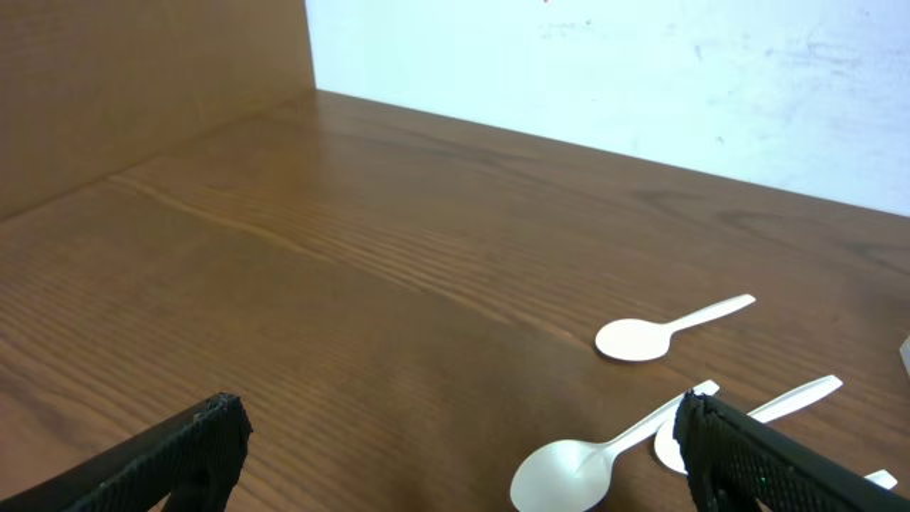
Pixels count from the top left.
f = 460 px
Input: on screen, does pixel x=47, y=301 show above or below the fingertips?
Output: above
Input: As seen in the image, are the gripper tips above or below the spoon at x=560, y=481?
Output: above
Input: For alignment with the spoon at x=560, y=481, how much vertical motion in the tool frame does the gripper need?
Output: 13.4 centimetres down
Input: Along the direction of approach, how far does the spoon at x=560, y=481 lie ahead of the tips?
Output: 9.0 centimetres
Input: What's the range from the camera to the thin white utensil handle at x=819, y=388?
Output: 30.3 centimetres
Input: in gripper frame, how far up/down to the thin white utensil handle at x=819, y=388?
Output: 14.0 centimetres down
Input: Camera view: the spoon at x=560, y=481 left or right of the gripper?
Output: right
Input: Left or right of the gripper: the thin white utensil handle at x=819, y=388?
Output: right
